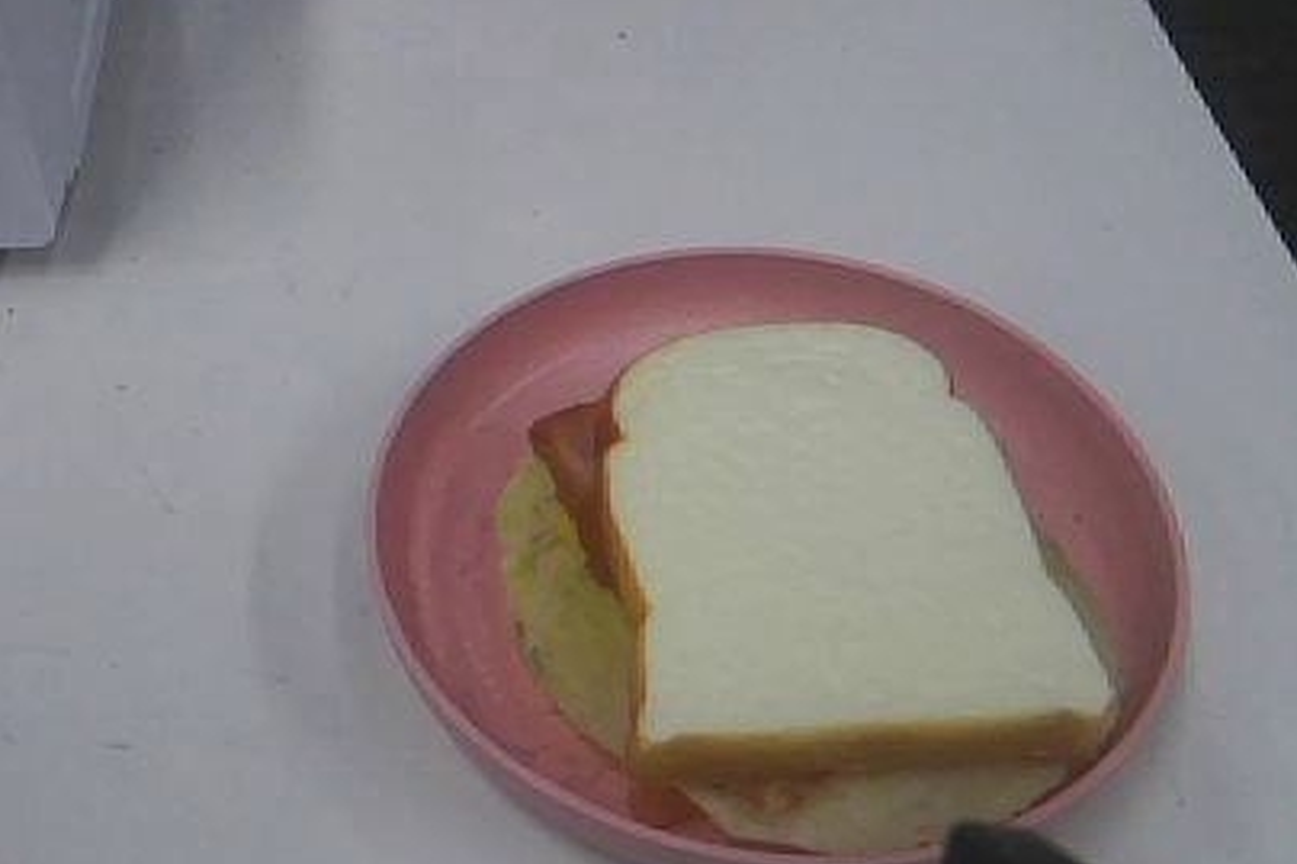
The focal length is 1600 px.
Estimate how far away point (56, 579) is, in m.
0.454
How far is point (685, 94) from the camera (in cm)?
59.6
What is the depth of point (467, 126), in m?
0.585
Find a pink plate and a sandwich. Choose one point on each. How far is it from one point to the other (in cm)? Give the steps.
Pink plate: pixel (544, 351), depth ≈ 48.2 cm
Sandwich: pixel (788, 589), depth ≈ 38.2 cm
Gap across the image ≈ 8.6 cm
Depth gap = 48.2 - 38.2 = 10.0 cm
Distance = sqrt(gap across the image^2 + depth gap^2) = sqrt(8.6^2 + 10.0^2) = 13.2 cm
